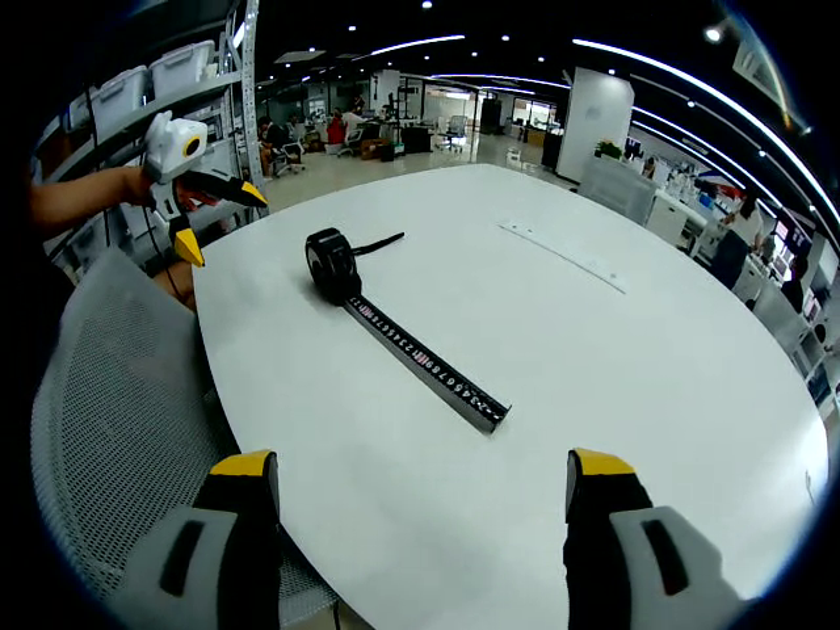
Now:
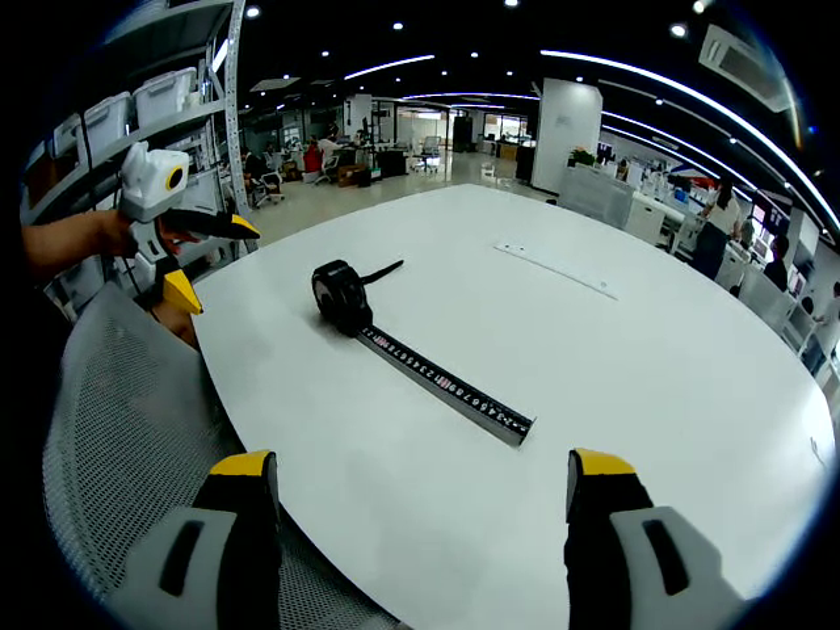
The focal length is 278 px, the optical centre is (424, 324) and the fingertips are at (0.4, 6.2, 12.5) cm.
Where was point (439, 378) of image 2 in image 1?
[417, 353]
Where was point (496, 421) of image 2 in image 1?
[469, 405]
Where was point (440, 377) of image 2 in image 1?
[418, 352]
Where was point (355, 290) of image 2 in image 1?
[343, 258]
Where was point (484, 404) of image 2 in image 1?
[459, 385]
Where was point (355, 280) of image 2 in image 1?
[344, 248]
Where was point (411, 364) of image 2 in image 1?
[392, 336]
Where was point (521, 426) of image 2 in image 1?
[494, 413]
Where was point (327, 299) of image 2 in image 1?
[317, 266]
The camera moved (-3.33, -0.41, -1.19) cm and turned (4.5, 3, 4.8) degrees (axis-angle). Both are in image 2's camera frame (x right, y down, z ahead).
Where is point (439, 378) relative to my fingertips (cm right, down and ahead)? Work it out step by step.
Match in image 1: (417, 353)
Lens distortion: small
Without the rotation = (417, 353) rotated by (-4.5, -3, -4.8) degrees = (406, 376)
Shift in x = 406 - 439 = -33 px
Pixels from centre = 406 - 424 = -18 px
Depth = (focal length × move right - pixels from centre × move ahead) / shift = (278 × (-3.33) - (-18) × (-1.19)) / (-33) = (-925.74 - 21.42) / (-33) = -947.16 / (-33) = 28.7 cm
Right of the camera = (x - centre x) × depth / focal length = (439 - 424) × 28.7 / 278 = 1.5 cm
Down from the camera = (y - centre y) × depth / focal length = (378 - 324) × 28.7 / 278 = 5.6 cm
Offset = (right, down, depth) - fingertips = (1.5, 5.6, 28.7) - (0.4, 6.2, 12.5) = (1.1, -0.6, 16.2) cm
Between the fingers? no
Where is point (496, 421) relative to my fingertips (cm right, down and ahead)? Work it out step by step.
Match in image 1: (469, 405)
Lens distortion: too large to triangulate
Depth by eye ≈ 24.6 cm
Right of the camera ≈ 6.8 cm
Down from the camera ≈ 9.3 cm
Offset = (right, down, depth) - fingertips = (6.8, 9.3, 24.6) - (0.4, 6.2, 12.5) = (6.4, 3.1, 12.1) cm
Between the fingers? no
